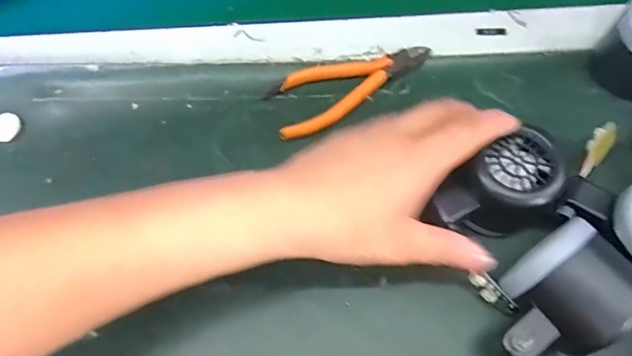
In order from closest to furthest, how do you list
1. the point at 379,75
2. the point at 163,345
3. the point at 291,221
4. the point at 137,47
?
the point at 291,221
the point at 163,345
the point at 379,75
the point at 137,47

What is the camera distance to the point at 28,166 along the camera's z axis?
0.341m

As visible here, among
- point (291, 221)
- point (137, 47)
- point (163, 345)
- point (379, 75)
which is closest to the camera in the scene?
point (291, 221)

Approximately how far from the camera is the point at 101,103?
34.7 centimetres

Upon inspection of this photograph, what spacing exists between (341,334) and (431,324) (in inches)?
2.13

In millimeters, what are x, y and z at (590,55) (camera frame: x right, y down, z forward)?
(205, -92, 346)

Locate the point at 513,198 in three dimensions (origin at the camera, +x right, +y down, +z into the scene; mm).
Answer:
(111, 12, 259)

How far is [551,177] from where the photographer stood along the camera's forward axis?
259mm

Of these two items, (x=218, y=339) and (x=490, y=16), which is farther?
(x=490, y=16)

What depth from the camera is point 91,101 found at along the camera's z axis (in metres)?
0.347

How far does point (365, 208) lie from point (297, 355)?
0.114m

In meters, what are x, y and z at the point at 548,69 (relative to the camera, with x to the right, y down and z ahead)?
(0.175, -0.082, 0.349)

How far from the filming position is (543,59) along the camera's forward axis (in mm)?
353

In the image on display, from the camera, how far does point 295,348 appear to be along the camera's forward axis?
277 millimetres

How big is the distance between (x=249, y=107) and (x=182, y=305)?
152 millimetres

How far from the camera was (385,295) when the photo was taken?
11.29 inches

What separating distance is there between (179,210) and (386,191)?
0.095m

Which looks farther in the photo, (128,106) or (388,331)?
(128,106)

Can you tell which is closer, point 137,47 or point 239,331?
point 239,331

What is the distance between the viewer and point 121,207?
210 mm

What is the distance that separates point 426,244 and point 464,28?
0.676ft

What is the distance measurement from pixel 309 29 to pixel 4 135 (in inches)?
9.61

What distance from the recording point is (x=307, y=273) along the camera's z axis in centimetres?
28.8
